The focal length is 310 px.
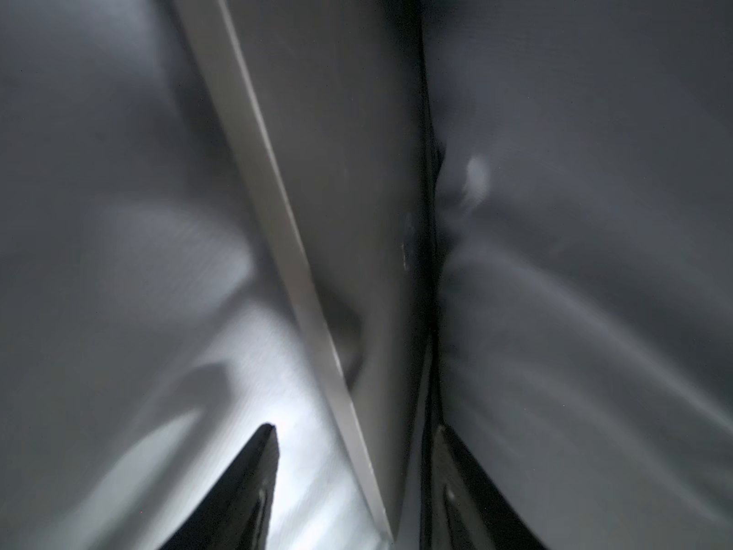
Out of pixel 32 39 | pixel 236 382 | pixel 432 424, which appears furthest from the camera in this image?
pixel 432 424

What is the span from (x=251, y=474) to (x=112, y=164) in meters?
0.077

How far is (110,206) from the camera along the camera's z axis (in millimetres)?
74

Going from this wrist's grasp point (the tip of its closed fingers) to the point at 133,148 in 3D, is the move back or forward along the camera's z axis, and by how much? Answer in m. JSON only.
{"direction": "back", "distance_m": 0.021}

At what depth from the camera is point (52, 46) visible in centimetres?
6.1

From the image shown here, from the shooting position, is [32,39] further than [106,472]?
No

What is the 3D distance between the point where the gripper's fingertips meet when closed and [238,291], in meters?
0.062

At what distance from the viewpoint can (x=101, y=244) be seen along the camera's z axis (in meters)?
0.074

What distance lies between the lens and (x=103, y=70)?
0.068 m

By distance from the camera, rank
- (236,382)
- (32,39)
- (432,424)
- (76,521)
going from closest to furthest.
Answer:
(32,39)
(76,521)
(236,382)
(432,424)

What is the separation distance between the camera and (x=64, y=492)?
0.076m

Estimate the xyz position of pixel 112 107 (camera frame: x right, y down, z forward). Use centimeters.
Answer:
(-5.9, -3.6, 7.0)

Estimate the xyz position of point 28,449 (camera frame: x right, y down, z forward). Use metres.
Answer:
(-0.077, 0.037, 0.070)

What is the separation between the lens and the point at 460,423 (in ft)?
0.667

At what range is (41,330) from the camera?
68mm

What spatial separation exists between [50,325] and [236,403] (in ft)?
0.194

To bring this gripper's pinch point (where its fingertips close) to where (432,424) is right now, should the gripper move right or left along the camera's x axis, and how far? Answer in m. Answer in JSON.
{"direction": "right", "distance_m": 0.043}

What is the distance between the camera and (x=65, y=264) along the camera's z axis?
0.069 metres

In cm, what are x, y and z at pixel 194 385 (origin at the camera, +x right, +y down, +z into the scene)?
(-5.6, 3.4, 10.0)

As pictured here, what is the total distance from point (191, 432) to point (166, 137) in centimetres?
8.5

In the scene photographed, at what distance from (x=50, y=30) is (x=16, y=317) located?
55 mm

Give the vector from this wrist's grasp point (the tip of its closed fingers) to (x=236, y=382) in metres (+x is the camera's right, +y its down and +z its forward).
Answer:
(-0.046, -0.013, 0.015)

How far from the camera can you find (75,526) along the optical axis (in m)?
0.078

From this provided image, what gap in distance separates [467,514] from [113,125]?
4.70 inches

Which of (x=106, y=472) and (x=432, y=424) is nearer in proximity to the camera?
(x=106, y=472)
